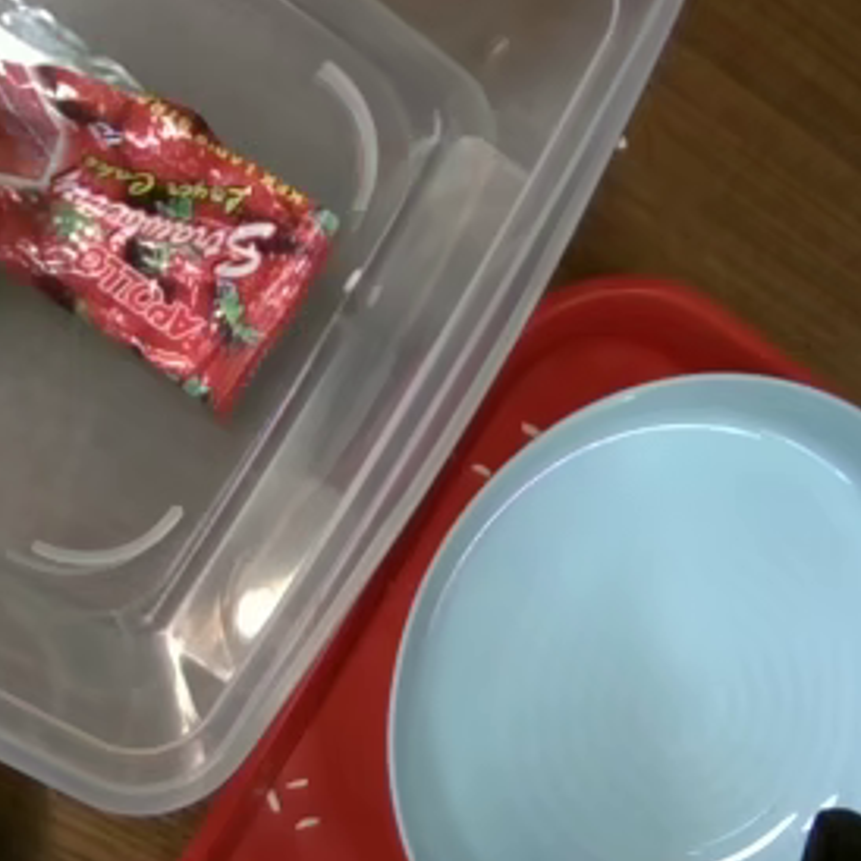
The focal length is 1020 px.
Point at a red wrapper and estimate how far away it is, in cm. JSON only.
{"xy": [89, 183], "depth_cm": 23.4}
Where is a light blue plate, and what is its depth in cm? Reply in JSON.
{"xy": [702, 658], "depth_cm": 29.4}
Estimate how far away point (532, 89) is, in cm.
25.8
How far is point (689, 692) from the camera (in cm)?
29.4
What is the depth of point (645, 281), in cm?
27.2
